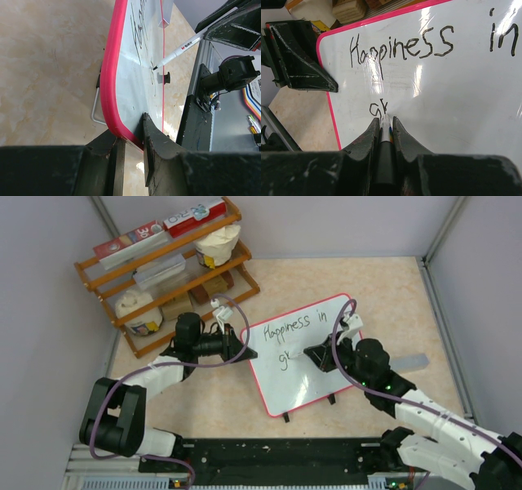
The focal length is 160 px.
Of the pair the spot at (x=27, y=109) and the spot at (x=39, y=13), the one farther out is the spot at (x=39, y=13).
The camera is separated from the marker at (x=179, y=51) by 21.7 cm.
The spot at (x=210, y=11) lies at roughly 63.6 cm from the camera.
Looking at the spot at (x=243, y=20) and the spot at (x=108, y=173), the one further back is the spot at (x=243, y=20).
